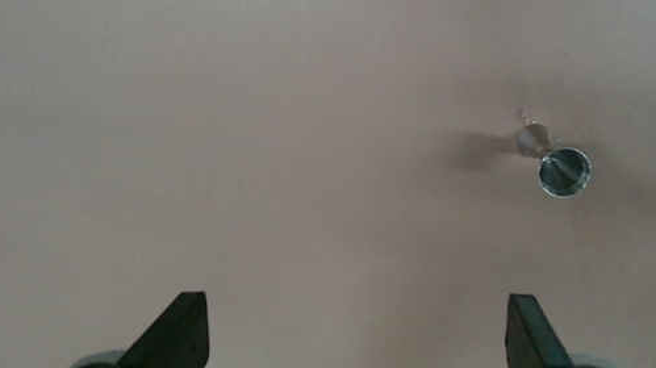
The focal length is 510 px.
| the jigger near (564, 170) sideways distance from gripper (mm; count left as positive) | -171 |
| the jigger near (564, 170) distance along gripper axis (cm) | 30.6 |
